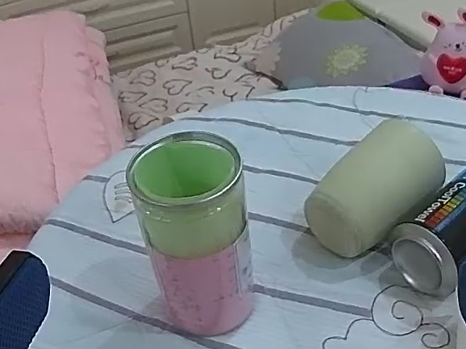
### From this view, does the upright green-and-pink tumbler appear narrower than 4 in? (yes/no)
Yes.

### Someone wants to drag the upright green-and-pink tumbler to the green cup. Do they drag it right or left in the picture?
Right.

